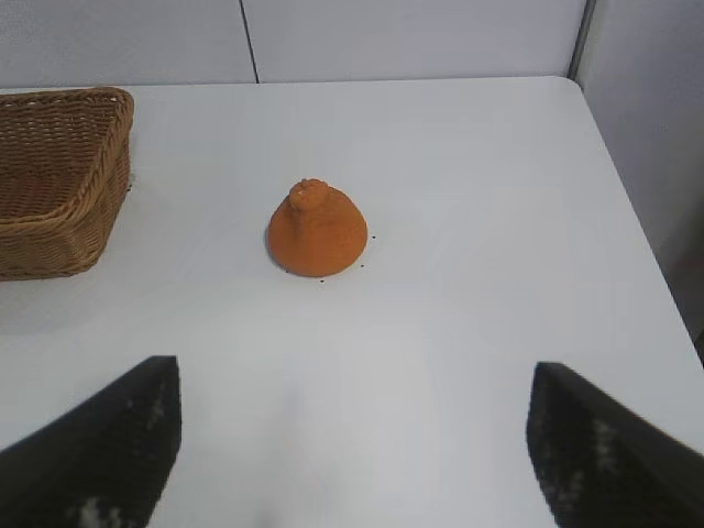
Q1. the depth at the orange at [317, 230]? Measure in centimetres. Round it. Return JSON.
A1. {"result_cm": 54}

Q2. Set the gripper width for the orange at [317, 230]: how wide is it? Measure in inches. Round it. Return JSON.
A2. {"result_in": 4}

